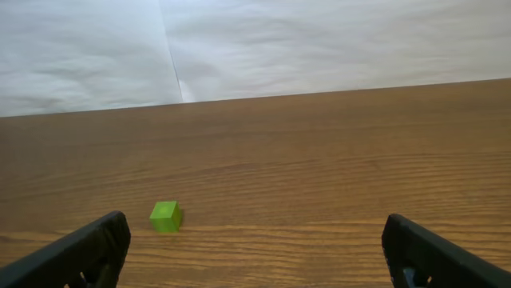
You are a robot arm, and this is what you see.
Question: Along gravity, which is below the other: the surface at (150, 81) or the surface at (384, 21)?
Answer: the surface at (150, 81)

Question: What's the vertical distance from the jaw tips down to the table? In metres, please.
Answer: roughly 0.172m

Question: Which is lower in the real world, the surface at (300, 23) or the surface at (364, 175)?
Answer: the surface at (364, 175)

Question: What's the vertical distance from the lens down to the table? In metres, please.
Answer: roughly 0.250m

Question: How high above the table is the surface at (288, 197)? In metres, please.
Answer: roughly 0.000m

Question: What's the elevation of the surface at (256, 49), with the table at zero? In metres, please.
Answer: roughly 0.113m

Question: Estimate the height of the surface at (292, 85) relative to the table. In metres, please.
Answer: roughly 0.023m

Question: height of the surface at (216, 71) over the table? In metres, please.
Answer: roughly 0.072m

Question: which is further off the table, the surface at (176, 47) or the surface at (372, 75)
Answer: the surface at (176, 47)

